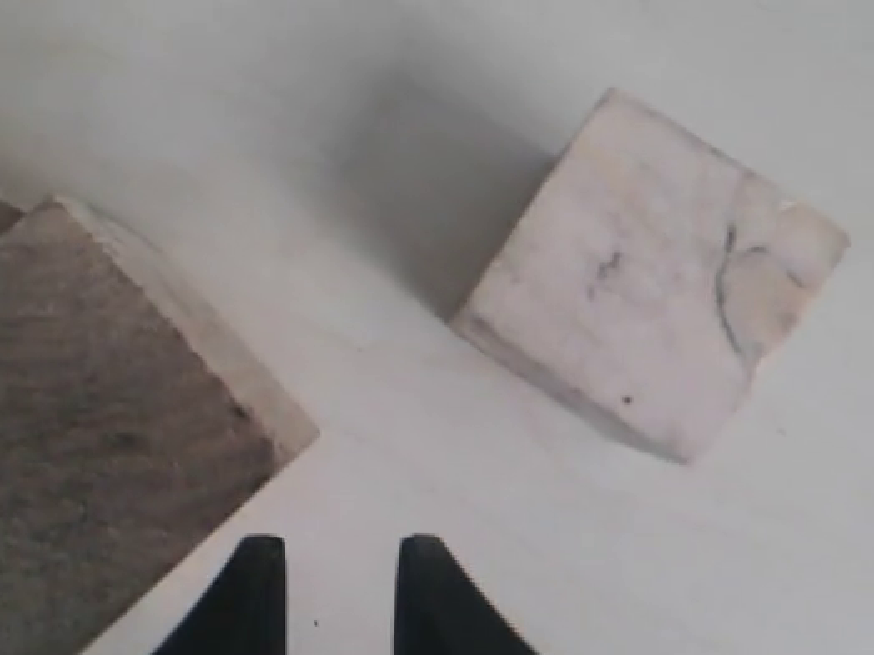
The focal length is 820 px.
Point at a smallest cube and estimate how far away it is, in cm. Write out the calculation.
Location: (647, 269)
Edges: (529, 203), (766, 355)
Size in pixels = sqrt((766 - 529)^2 + (355 - 203)^2) = 282 px
Physical size: about 3.8 cm
Distance from the camera = focal length * physical size / size in pixels = 820 * 3.8 / 282 = 11.0 cm
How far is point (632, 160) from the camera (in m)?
0.113
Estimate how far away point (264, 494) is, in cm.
15.7
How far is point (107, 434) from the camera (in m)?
0.104
